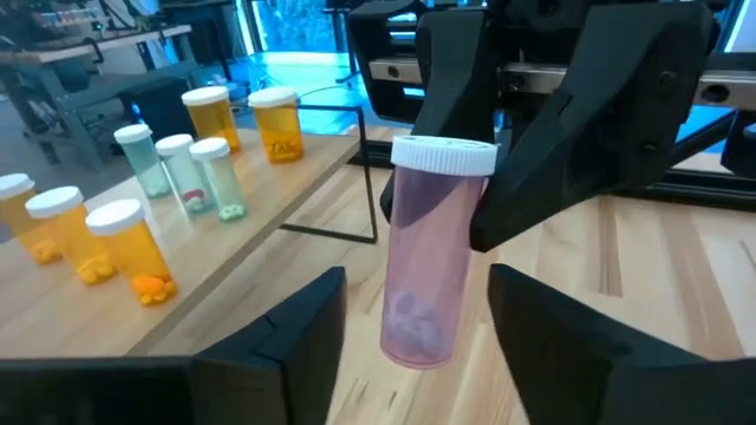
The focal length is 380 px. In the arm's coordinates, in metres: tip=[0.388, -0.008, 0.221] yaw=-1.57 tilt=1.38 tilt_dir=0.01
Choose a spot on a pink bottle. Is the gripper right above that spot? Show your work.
Pink bottle: pixel (444, 165)
Where the gripper would land: (417, 282)
Error right in the picture ≈ 0.005 m
Error up in the picture ≈ -0.006 m, after correcting for the viewing angle (in raw pixels, the point is above the landing spot)
Picture right, in the arm's axes = (cos(yaw), sin(yaw)) = (cos(-1.57), sin(-1.57)) = (0.001, -1.000)
Picture up, in the arm's axes = (-sin(yaw), cos(yaw)) = (1.000, 0.001)
Move = error right × picture right + error up × picture up = 0.005 × (0.001, -1.000) + (-0.006) × (1.000, 0.001) = (-0.006, -0.005) m
Goal = tip + move = (0.388, -0.008) + (-0.006, -0.005) = (0.382, -0.013) m
Distance to move = √((-0.006)² + (-0.005)²) = 0.008 m
Lined up (within 0.02 m)? 0.008 < 0.02, so yes
